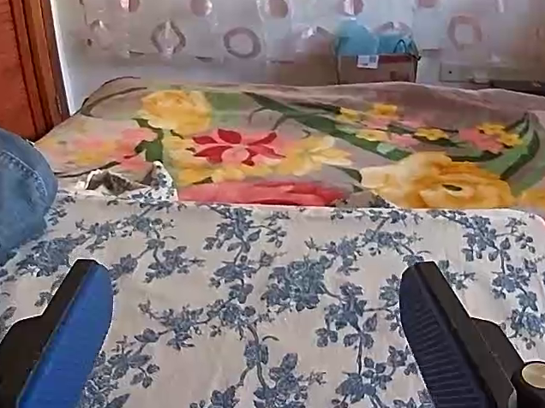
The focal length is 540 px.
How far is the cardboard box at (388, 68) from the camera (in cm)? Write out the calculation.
Real span ≈ 30.4 cm
Edge pixels: (337, 70), (416, 67)
Span in pixels = √((416 - 337)² + (70 - 67)²) = 79 px
Depth = focal length × real span / span in pixels = 540 × 30.4 / 79 = 207.8 cm
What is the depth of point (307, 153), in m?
1.256
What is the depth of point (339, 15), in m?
2.141
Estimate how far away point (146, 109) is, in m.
1.458
